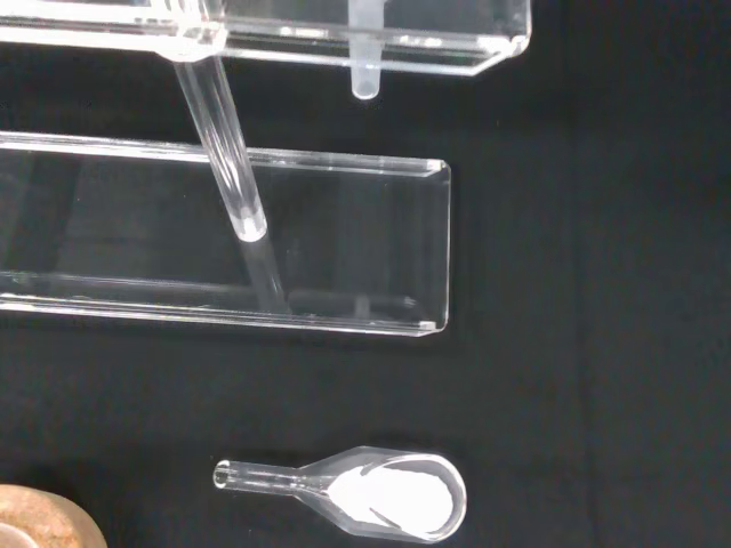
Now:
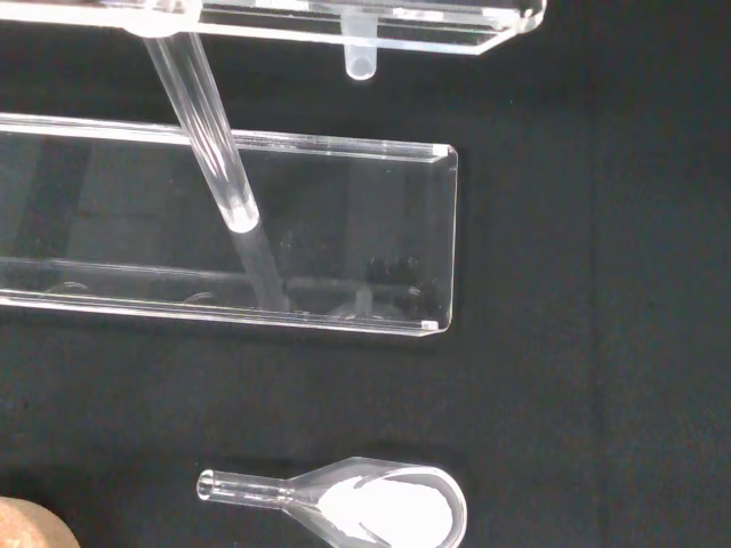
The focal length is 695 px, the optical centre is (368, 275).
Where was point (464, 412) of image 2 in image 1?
[460, 406]
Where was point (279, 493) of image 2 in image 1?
[291, 481]
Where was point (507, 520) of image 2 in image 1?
[501, 505]
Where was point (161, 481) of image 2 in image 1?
[177, 472]
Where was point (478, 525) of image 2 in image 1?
[476, 508]
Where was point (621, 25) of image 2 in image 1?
[600, 50]
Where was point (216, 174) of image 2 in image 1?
[230, 187]
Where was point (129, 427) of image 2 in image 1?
[147, 423]
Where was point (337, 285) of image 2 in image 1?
[340, 290]
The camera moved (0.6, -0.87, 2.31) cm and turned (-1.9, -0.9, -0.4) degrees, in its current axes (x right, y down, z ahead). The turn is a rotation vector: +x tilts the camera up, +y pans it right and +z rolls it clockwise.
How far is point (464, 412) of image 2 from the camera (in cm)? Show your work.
In image 1: (460, 406)
Lens distortion: small
Corrected for the turn = (460, 406) rotated by (1.9, 0.9, 0.4) degrees = (470, 383)
Shift in y = 383 − 412 = -29 px
Pixels from centre = 383 − 275 = 108 px
Depth = (focal length × move down − pixels from centre × move ahead) / shift = (695 × (-0.87) − 108 × 2.31) / (-29) = (-604.65 − 249.48) / (-29) = -854.13 / (-29) = 29.5 cm
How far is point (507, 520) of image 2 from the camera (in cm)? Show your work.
In image 1: (501, 505)
Lens distortion: small
Corrected for the turn = (501, 505) rotated by (1.9, 0.9, 0.4) degrees = (509, 481)
Shift in y = 481 − 520 = -39 px
Pixels from centre = 481 − 275 = 206 px
Depth = (focal length × move down − pixels from centre × move ahead) / shift = (695 × (-0.87) − 206 × 2.31) / (-39) = (-604.65 − 475.86) / (-39) = -1080.51 / (-39) = 27.7 cm
